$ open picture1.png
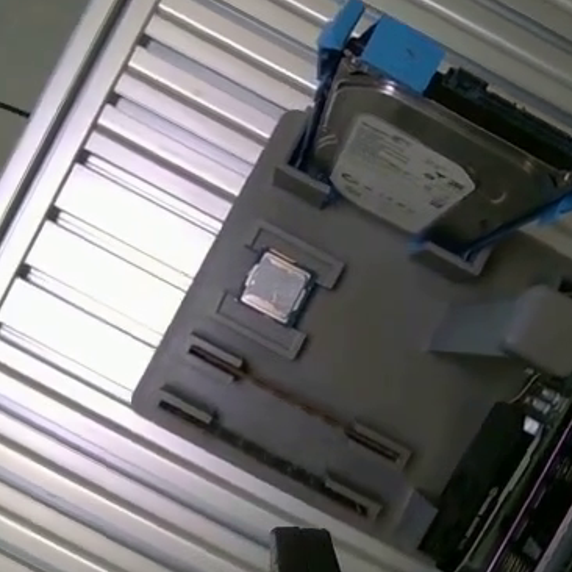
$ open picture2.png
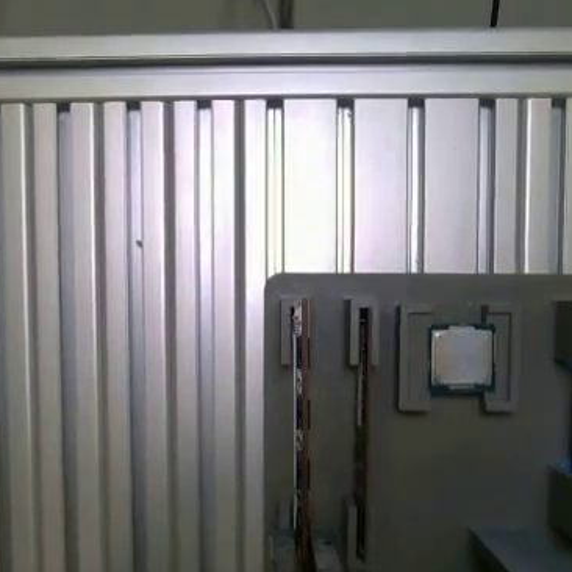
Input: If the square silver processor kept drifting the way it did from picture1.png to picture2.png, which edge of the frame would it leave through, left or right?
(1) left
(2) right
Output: 2
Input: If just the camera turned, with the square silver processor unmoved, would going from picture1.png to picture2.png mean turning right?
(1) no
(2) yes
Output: 1
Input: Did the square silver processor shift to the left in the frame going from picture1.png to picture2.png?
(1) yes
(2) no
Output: 2
